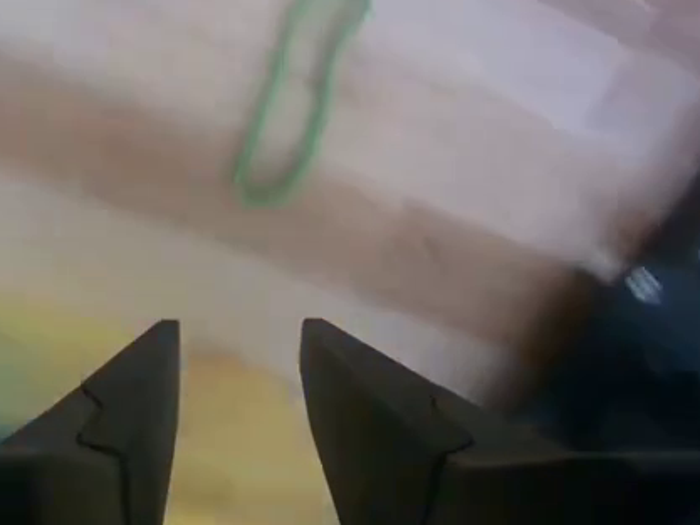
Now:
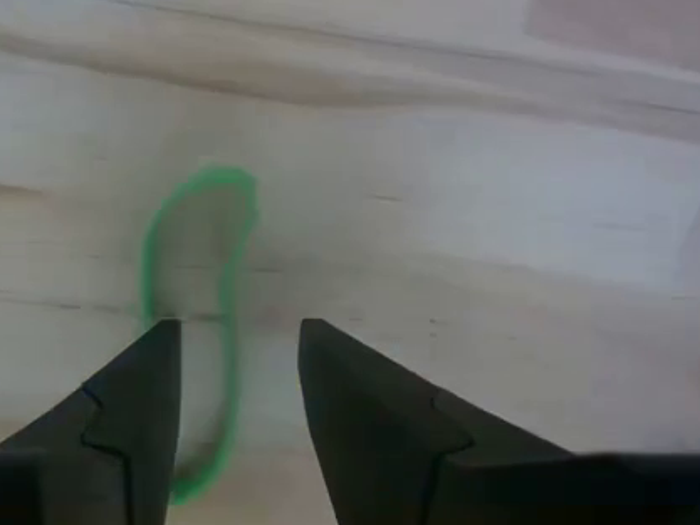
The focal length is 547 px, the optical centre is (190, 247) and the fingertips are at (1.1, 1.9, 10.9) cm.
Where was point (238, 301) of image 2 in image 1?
[334, 75]
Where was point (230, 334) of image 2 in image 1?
[321, 96]
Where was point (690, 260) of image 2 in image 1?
[600, 119]
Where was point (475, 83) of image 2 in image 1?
out of view
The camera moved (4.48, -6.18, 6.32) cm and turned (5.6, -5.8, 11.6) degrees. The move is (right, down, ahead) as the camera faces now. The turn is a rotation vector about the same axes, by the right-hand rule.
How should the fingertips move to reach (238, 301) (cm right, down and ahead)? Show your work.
Match in image 1: (334, 75)
Lens distortion: small
Without the rotation = (334, 75) rotated by (-5.6, 5.8, -11.6) degrees = (357, 97)
Shift in y = 97 − 301 = -204 px
Pixels from centre = 97 − 247 = -150 px
Depth = (focal length × move down − pixels from centre × move ahead) / shift = (547 × (-6.18) − (-150) × 6.32) / (-204) = (-3380.46 − (-948)) / (-204) = -2432.46 / (-204) = 11.9 cm
Right of the camera = (x − centre x) × depth / focal length = (238 − 190) × 11.9 / 547 = 1.0 cm
Down from the camera = (y − centre y) × depth / focal length = (301 − 247) × 11.9 / 547 = 1.2 cm
From the fingertips = (right, down, depth) − fingertips = (1.0, 1.2, 11.9) − (1.1, 1.9, 10.9) = (-0.1, -0.7, 1.0) cm
Is that point where the fingertips would close? maybe
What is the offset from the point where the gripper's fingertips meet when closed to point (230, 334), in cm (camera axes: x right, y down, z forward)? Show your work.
Match in image 1: (321, 96)
Lens distortion: small
Without the rotation = (321, 96) rotated by (-5.6, 5.8, -11.6) degrees = (349, 120)
Shift in y = 120 − 334 = -214 px
Pixels from centre = 120 − 247 = -127 px
Depth = (focal length × move down − pixels from centre × move ahead) / shift = (547 × (-6.18) − (-127) × 6.32) / (-214) = (-3380.46 − (-802.64)) / (-214) = -2577.82 / (-214) = 12.0 cm
Right of the camera = (x − centre x) × depth / focal length = (230 − 190) × 12.0 / 547 = 0.9 cm
Down from the camera = (y − centre y) × depth / focal length = (334 − 247) × 12.0 / 547 = 1.9 cm
From the fingertips = (right, down, depth) − fingertips = (0.9, 1.9, 12.0) − (1.1, 1.9, 10.9) = (-0.2, 0.0, 1.1) cm
Is that point where the fingertips would close? maybe
